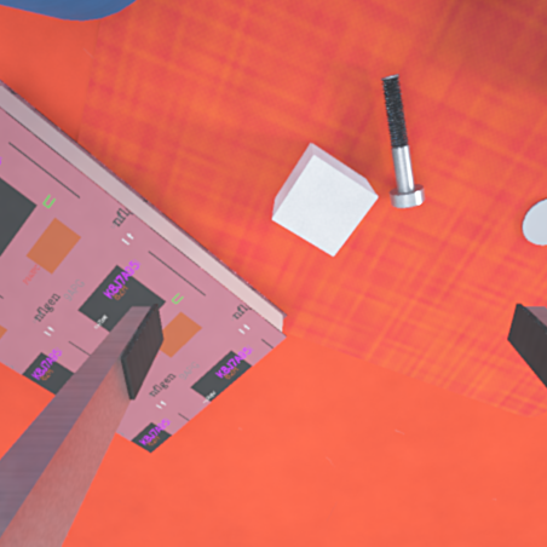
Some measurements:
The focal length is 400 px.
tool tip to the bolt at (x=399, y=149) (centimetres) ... 10.6
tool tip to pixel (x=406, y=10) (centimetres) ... 13.6
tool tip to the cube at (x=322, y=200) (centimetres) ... 7.7
